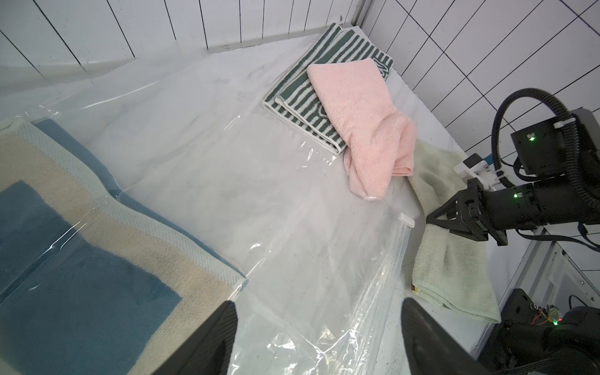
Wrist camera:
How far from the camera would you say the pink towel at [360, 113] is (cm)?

43.4 centimeters

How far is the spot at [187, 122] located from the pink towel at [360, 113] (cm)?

32.5 centimeters

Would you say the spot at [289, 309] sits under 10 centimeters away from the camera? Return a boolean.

false

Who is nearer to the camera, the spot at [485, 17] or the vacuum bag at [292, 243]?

the vacuum bag at [292, 243]

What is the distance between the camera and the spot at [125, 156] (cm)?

30.3 centimeters

